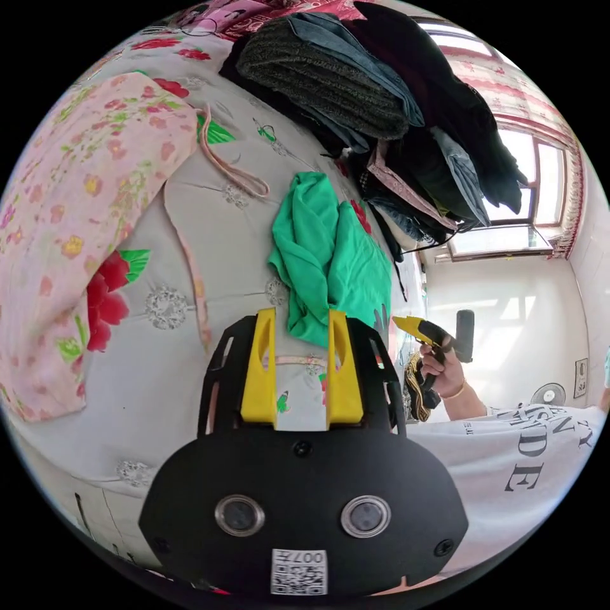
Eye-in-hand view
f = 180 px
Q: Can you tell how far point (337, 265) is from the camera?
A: Maybe 229mm.
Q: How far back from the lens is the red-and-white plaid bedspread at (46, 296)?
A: I can't answer that: there isn't a red-and-white plaid bedspread in the photo.
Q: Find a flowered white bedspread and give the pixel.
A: (159, 330)
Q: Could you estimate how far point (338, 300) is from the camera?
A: Depth: 222mm.
